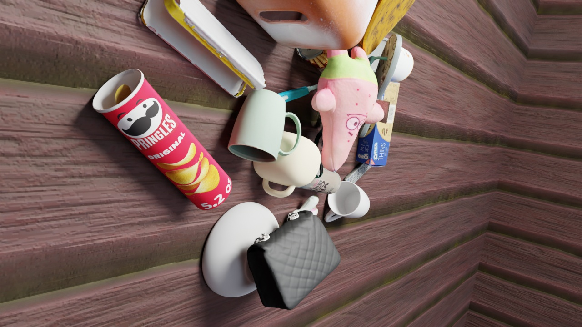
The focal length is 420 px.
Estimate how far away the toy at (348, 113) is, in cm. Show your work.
Opposite edges: (327, 51), (346, 159)
Actual size parallel to the image plane ≈ 19.9 cm
Size in the image = √((346 − 327)² + (159 − 51)²) = 110 px
Depth = focal length × actual size ÷ size in the image = 420 × 19.9 ÷ 110 = 76.0 cm
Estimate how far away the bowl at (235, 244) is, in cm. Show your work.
Opposite edges: (254, 202), (220, 295)
Actual size parallel to the image plane ≈ 17.9 cm
Size in the image = √((254 − 220)² + (295 − 202)²) = 99 px
Depth = focal length × actual size ÷ size in the image = 420 × 17.9 ÷ 99 = 75.9 cm
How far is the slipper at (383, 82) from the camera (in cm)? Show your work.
Opposite edges: (396, 34), (365, 136)
Actual size parallel to the image plane ≈ 23.3 cm
Size in the image = √((396 − 365)² + (136 − 34)²) = 107 px
Depth = focal length × actual size ÷ size in the image = 420 × 23.3 ÷ 107 = 91.5 cm
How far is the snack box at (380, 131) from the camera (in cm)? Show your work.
Opposite edges: (391, 81), (375, 167)
Actual size parallel to the image plane ≈ 21.1 cm
Size in the image = √((391 − 375)² + (167 − 81)²) = 87 px
Depth = focal length × actual size ÷ size in the image = 420 × 21.1 ÷ 87 = 101.9 cm
